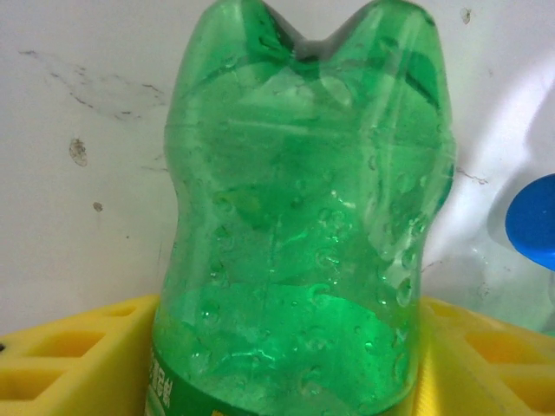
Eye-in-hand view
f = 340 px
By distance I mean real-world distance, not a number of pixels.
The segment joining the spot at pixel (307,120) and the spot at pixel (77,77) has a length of 0.068 m.
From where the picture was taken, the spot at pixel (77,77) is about 0.091 m away.
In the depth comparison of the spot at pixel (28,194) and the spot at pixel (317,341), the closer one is the spot at pixel (317,341).
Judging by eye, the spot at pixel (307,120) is 0.065 m from the camera.
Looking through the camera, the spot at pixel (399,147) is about 0.069 m away.
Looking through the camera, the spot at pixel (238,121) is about 0.067 m away.
